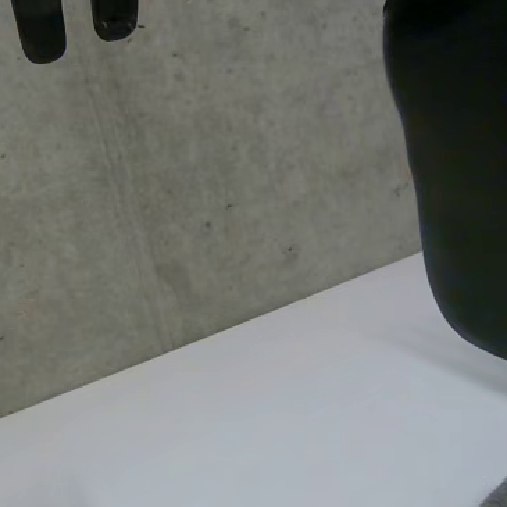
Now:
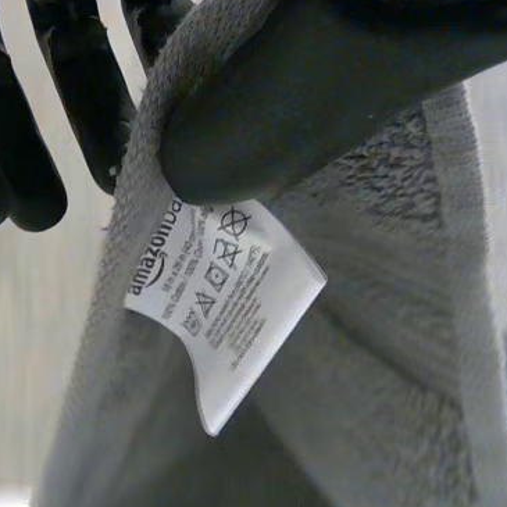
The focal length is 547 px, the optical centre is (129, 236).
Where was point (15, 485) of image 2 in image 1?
out of view
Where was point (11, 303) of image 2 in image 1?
out of view
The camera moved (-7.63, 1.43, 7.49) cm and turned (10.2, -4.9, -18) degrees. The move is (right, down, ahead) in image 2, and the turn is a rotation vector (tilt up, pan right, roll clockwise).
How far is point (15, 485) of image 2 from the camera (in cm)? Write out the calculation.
Same point in image 1: out of view, so can't triangulate
Depth ≈ 59.4 cm
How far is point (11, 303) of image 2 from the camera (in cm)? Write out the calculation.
Same point in image 1: out of view, so can't triangulate
Depth ≈ 58.8 cm
